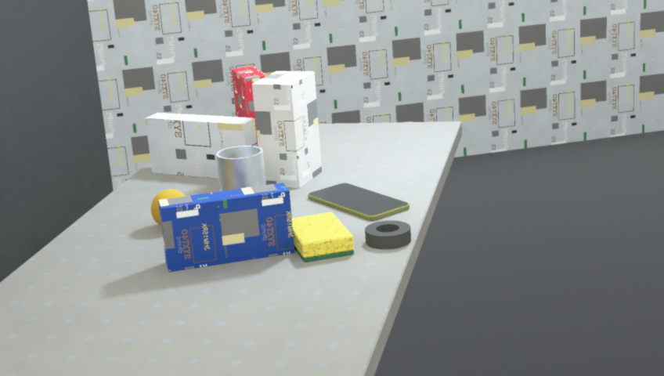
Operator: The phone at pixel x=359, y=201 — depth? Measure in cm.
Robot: 166 centimetres
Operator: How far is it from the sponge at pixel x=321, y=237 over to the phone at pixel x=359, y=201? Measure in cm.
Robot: 20 centimetres
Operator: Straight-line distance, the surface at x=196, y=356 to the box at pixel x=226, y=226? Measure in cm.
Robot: 28 centimetres
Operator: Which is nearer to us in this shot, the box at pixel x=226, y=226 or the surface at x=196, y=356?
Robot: the surface at x=196, y=356
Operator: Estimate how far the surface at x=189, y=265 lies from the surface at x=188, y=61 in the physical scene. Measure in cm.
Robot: 323 centimetres
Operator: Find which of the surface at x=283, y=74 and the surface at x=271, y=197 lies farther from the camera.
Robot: the surface at x=283, y=74
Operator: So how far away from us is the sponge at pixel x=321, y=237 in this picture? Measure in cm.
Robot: 147 centimetres
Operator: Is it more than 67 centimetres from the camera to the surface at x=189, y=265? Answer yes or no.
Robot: yes
